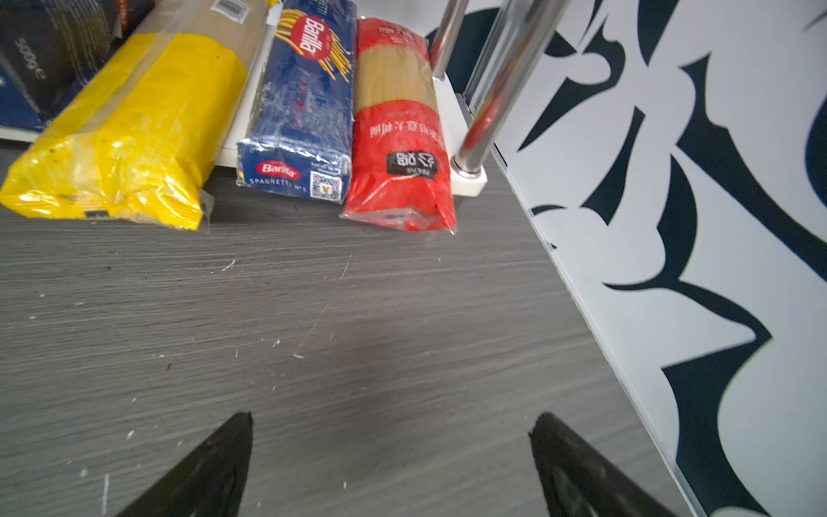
Input: As viewed from the wrist camera, by how much is the red-ended bag located at [400, 185] above or below the gripper's line? Round it.
Output: Up by 5 cm
Input: Aligning with the chrome post located at [498, 95]. Lateral correction? Vertical correction? Round it.
Output: Right by 8 cm, then up by 9 cm
Input: In the image from the wrist camera, what shift lines the gripper up on the wide Barilla box located at [294, 149]? Round it.
Output: Left by 6 cm, then up by 7 cm
Input: What's the depth of the chrome post located at [498, 95] in this frame? Round it.
Output: Roughly 21 cm
Input: From the gripper's perspective, how far above or below its aim is the yellow-ended bag located at [122, 158]? Round it.
Output: Up by 7 cm
Input: side-to-side offset of the yellow-ended bag located at [122, 158] from fingertips
Round it.
Output: Left by 14 cm
Input: how far forward must the claw go to be level with the wide Barilla box located at [294, 149]
Round it.
Output: Roughly 12 cm
Input: From this vantage point, how far off is the yellow-ended bag located at [122, 158]? Round it.
Output: Roughly 15 cm
